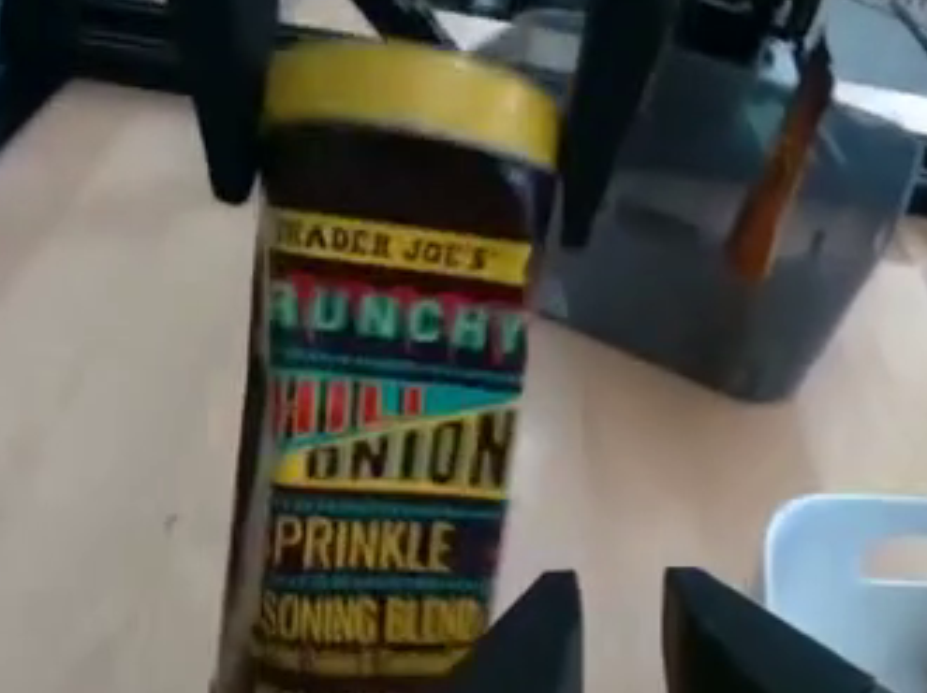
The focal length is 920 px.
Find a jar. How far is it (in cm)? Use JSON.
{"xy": [414, 133], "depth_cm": 12.6}
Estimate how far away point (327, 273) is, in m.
0.130
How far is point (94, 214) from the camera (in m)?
0.416
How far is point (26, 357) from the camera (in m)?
0.343
